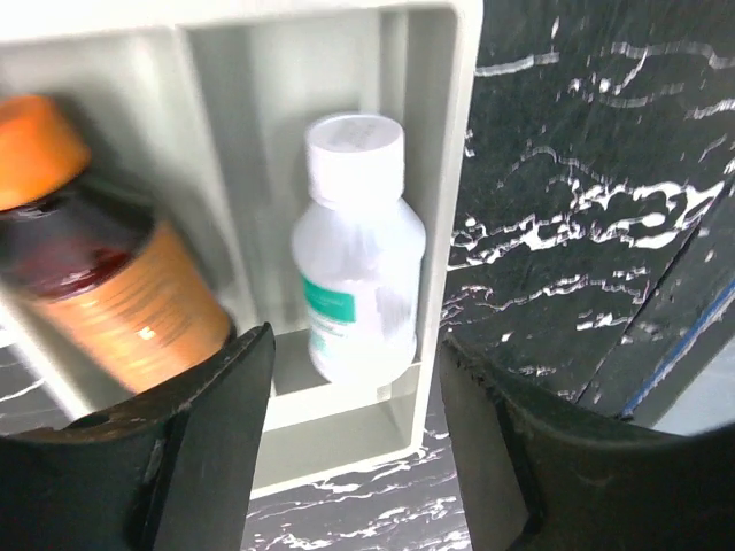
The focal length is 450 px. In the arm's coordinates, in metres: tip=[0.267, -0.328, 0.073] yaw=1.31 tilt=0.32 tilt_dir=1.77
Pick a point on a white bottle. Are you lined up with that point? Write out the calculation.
White bottle: pixel (358, 241)
Going straight down, the gripper lands at: (348, 321)
Error right in the picture: about 0.006 m
Error up in the picture: about 0.029 m
Picture right, in the arm's axes = (cos(yaw), sin(yaw)) = (cos(1.31), sin(1.31)) = (0.258, 0.966)
Picture up, in the arm's axes = (-sin(yaw), cos(yaw)) = (-0.966, 0.258)
Move = error right * picture right + error up * picture up = 0.006 * (0.258, 0.966) + 0.029 * (-0.966, 0.258) = (-0.026, 0.013) m
New position = tip + move = (0.267, -0.328) + (-0.026, 0.013) = (0.241, -0.315) m
Length of the move = sqrt((-0.026)^2 + 0.013^2) = 0.029 m
Lined up (within 0.02 m)? 0.029 >= 0.02, so no
